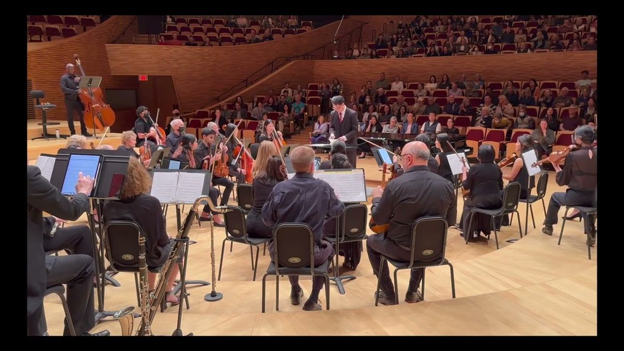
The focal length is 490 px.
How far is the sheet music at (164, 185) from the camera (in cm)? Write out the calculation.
Edges: (165, 171), (165, 203)
True size ≈ 29.0 cm
Apparent size = 203 - 171 = 32 px
Depth = focal length × true size / apparent size = 490 × 29.0 / 32 = 444.1 cm
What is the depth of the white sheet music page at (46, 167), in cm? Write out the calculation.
Edges: (53, 154), (47, 179)
True size ≈ 19.9 cm
Apparent size = √((53 - 47)² + (179 - 154)²) = 26 px
Depth = focal length × true size / apparent size = 490 × 19.9 / 26 = 375.0 cm
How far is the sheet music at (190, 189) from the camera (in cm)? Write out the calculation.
Edges: (177, 185), (209, 185)
True size ≈ 28.7 cm
Apparent size = 209 - 177 = 32 px
Depth = focal length × true size / apparent size = 490 × 28.7 / 32 = 439.5 cm
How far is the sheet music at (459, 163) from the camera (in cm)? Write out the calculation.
Edges: (454, 153), (461, 173)
True size ≈ 25.9 cm
Apparent size = √((461 - 454)² + (173 - 153)²) = 21 px
Depth = focal length × true size / apparent size = 490 × 25.9 / 21 = 604.3 cm
